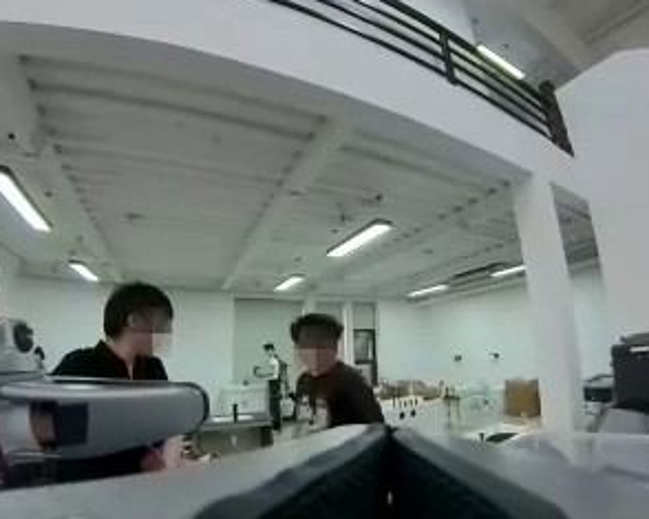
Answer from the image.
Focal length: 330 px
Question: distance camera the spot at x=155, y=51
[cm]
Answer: About 124 cm.

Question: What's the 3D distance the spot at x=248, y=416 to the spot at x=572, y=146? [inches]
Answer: About 173 in.

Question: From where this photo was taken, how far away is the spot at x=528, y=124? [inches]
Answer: About 103 in.

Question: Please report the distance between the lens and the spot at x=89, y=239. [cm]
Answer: About 376 cm.

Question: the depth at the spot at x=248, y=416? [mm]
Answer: About 3474 mm.

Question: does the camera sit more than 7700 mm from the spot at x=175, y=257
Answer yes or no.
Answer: No.

